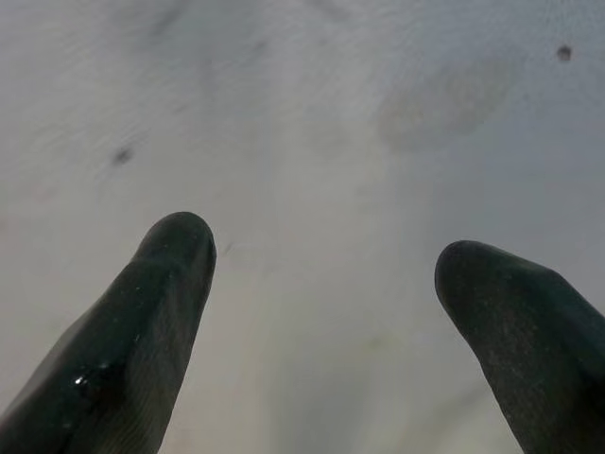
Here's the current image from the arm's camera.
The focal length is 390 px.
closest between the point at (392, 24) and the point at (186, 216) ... The point at (186, 216)
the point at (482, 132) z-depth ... 226 millimeters
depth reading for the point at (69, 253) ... 243 millimeters
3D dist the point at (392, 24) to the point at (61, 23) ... 157 millimeters
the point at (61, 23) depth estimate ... 176 millimeters
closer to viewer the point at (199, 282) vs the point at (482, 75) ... The point at (199, 282)
